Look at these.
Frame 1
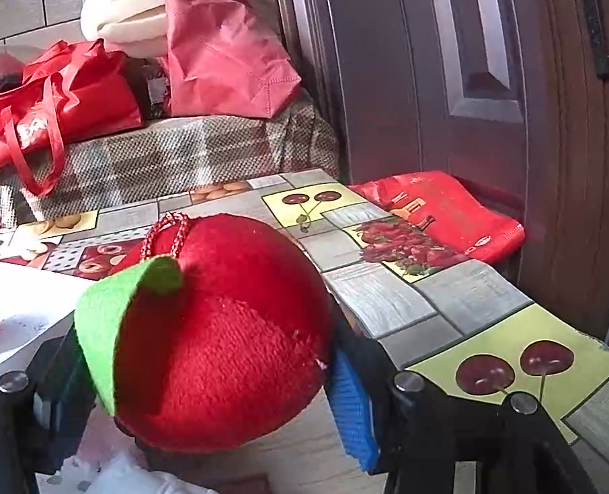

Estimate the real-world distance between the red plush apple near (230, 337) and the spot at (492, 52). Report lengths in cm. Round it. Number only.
69
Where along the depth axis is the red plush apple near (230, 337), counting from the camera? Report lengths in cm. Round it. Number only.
9
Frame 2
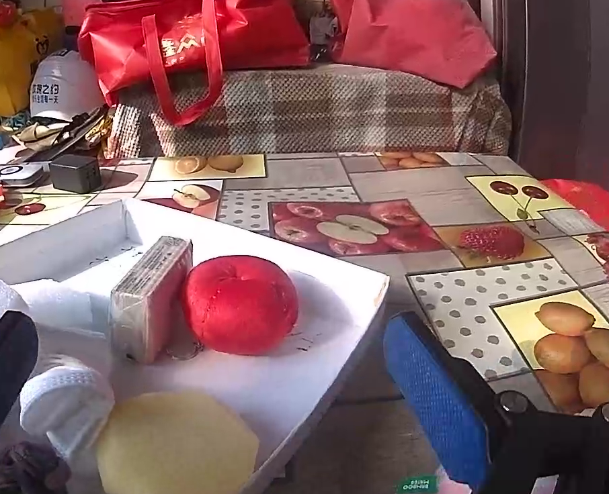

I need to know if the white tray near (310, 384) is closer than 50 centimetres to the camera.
Yes.
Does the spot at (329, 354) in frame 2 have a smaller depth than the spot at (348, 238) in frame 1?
Yes.
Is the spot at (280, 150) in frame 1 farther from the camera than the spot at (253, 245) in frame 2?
Yes.
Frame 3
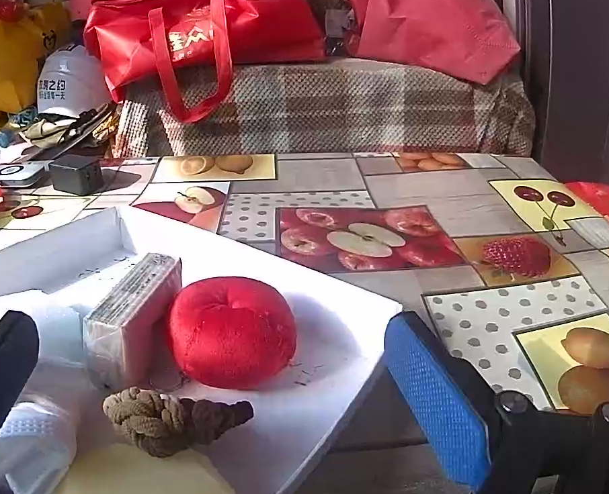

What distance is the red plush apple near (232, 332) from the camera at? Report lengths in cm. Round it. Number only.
19
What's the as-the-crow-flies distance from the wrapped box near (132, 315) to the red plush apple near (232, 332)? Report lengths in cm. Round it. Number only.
5
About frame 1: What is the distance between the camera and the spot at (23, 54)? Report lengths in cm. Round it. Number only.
77
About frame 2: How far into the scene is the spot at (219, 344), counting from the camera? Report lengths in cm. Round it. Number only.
22
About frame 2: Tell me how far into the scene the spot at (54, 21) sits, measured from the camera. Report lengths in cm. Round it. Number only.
75
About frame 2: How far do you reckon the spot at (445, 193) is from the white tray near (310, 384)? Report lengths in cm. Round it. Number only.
34
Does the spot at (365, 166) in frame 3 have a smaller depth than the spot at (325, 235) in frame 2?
No.
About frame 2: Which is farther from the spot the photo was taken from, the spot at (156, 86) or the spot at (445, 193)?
spot at (156, 86)
